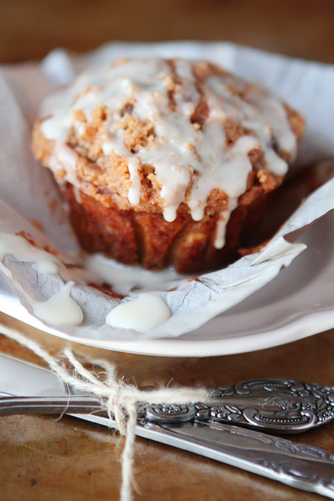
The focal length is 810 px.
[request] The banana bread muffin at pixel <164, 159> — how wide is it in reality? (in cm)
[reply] 8.0cm
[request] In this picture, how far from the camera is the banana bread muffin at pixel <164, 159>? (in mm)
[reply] 242mm
